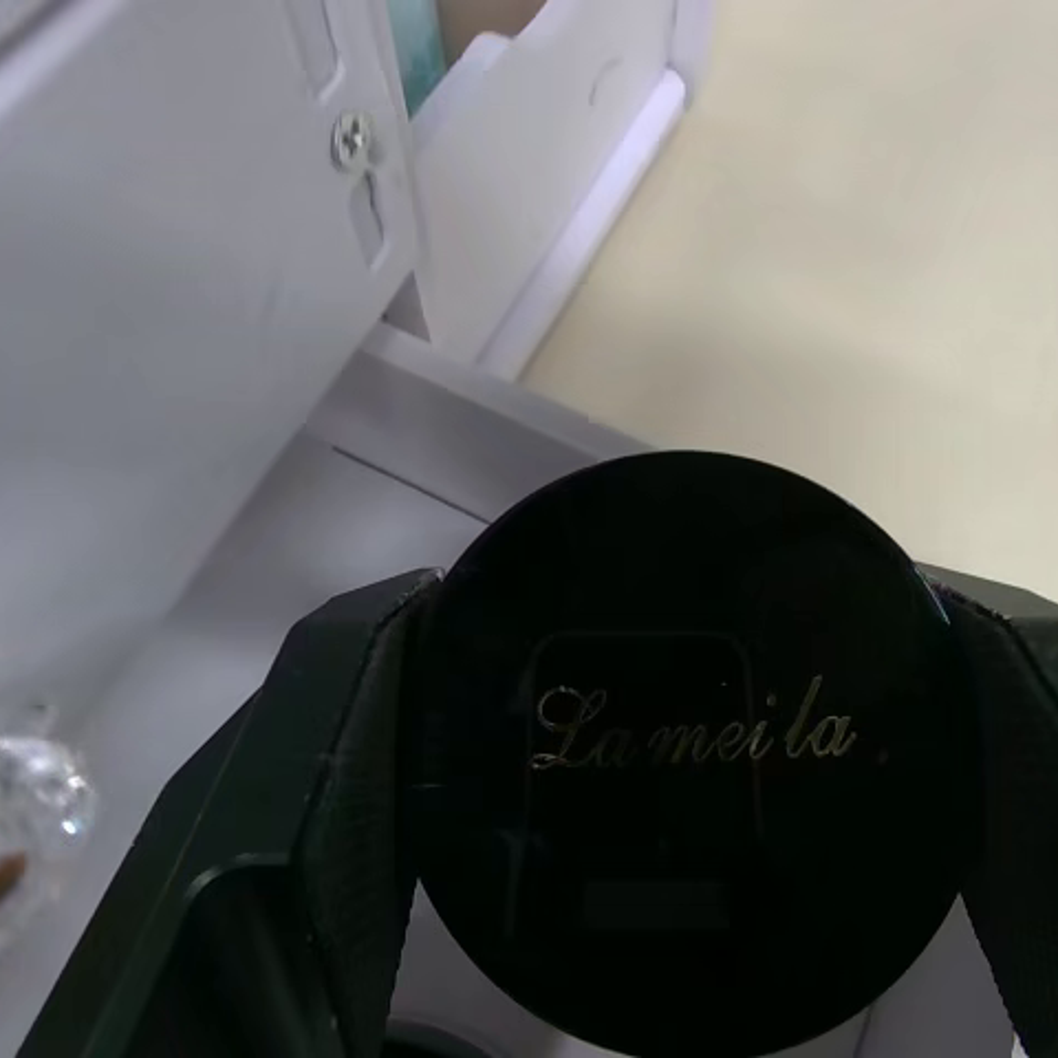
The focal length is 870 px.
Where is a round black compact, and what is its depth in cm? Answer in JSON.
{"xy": [688, 732], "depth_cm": 7.6}
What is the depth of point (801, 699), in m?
0.076
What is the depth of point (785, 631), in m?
0.078
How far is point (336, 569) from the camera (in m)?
0.129
